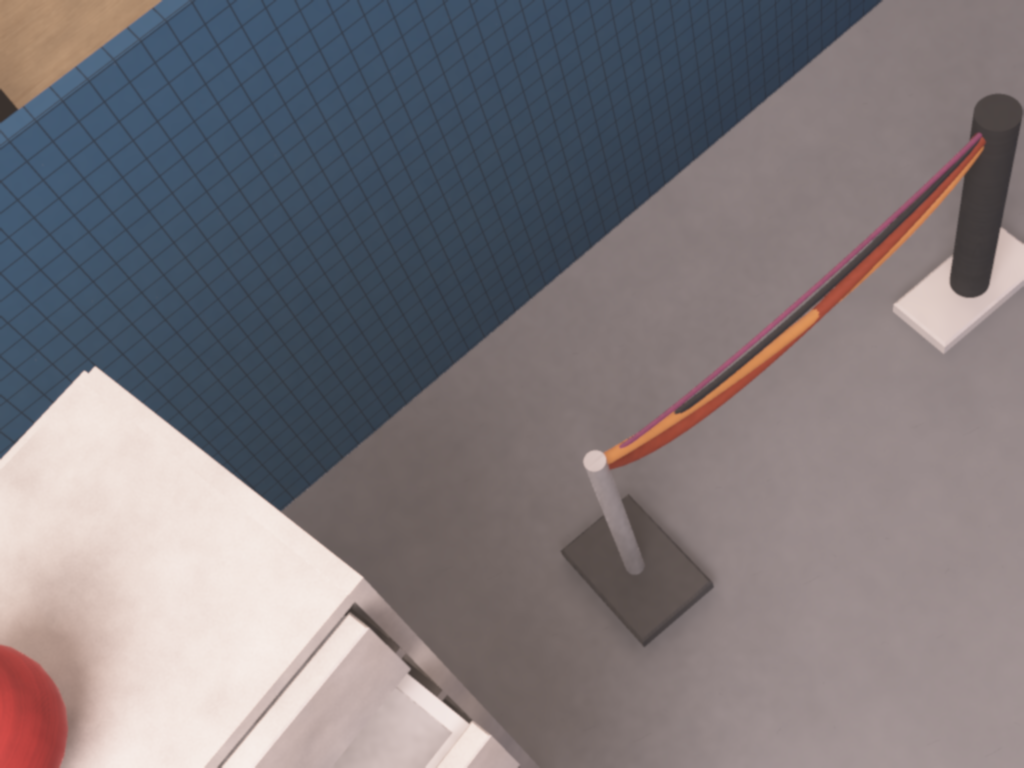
Verify: the spot at (x=361, y=31) has smaller depth from the camera than the spot at (x=91, y=736).
Nope
What depth does the camera see the spot at (x=731, y=382) at in millimeters? Number only.
870
Need to know if the spot at (x=301, y=704) is further from the camera than the spot at (x=611, y=479).
Nope
